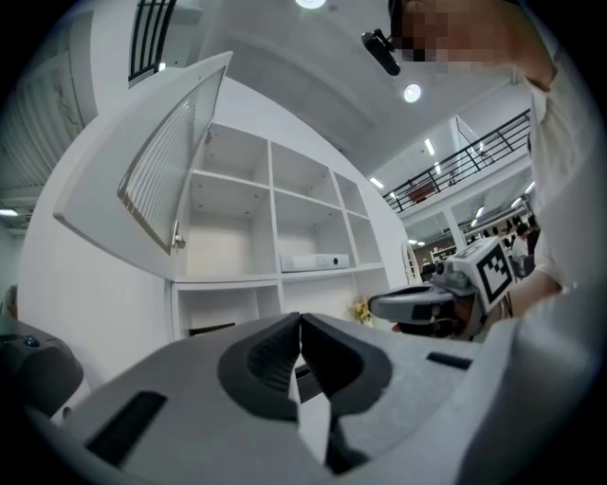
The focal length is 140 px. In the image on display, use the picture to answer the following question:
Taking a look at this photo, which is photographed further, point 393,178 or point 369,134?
point 393,178

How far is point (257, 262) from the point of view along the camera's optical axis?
54.4cm

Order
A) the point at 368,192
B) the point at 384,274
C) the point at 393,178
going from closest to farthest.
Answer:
the point at 384,274, the point at 368,192, the point at 393,178

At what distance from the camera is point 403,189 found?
422.7 cm

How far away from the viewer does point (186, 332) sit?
29.3cm

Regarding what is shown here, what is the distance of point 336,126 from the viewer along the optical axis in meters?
3.931

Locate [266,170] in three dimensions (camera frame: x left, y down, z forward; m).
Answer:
(0.146, -0.298, 0.537)

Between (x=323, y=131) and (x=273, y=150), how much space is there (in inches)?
190.84

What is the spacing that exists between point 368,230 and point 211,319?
0.957 meters

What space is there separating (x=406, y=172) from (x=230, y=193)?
23.313ft

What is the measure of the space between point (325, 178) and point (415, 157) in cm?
635.8

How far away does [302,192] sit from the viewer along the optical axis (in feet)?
3.132

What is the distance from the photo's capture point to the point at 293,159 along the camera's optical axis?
2.411 ft

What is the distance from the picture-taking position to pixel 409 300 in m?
0.138

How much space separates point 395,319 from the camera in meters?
0.145

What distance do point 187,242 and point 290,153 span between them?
0.648 meters

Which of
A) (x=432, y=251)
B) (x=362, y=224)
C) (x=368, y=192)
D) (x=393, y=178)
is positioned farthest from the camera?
(x=432, y=251)

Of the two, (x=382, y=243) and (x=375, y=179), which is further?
(x=375, y=179)

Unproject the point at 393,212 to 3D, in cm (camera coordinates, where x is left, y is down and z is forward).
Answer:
(-157.0, -53.0, 222.7)

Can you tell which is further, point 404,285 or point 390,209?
point 390,209

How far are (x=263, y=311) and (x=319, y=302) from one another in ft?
1.134

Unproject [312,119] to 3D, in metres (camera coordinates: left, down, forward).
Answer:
(-0.303, -3.904, 3.694)

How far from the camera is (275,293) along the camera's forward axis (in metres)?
0.401
